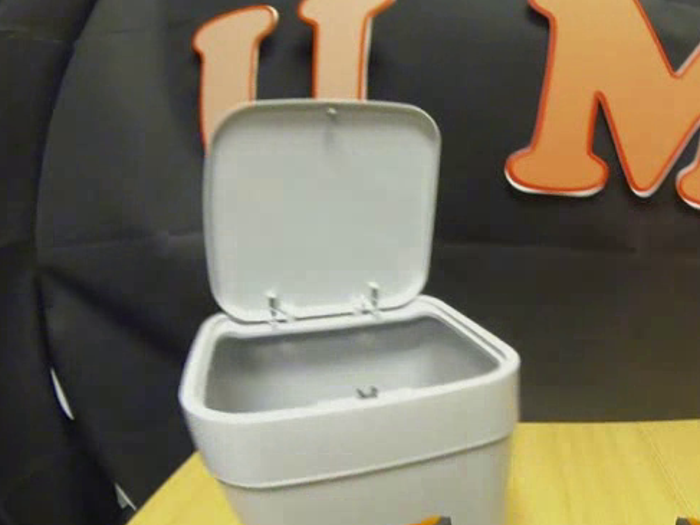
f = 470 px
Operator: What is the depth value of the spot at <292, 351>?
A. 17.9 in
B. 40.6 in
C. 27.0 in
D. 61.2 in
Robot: A
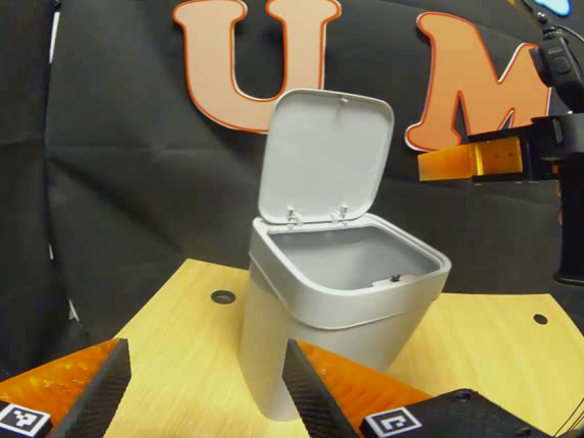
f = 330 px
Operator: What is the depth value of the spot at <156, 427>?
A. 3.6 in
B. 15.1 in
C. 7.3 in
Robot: B
